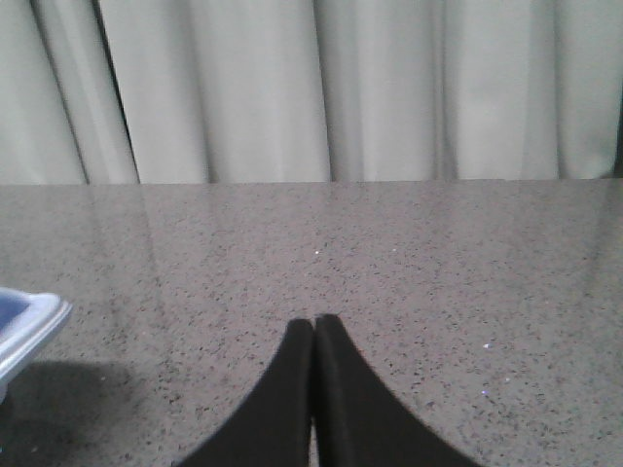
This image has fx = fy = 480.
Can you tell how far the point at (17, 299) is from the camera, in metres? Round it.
~0.26 m
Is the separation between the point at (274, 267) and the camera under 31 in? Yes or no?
yes
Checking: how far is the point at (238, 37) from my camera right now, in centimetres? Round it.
~59 cm
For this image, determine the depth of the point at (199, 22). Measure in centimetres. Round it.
~59 cm
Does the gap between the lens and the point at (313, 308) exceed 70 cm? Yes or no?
no
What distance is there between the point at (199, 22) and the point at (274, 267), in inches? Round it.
~14 in
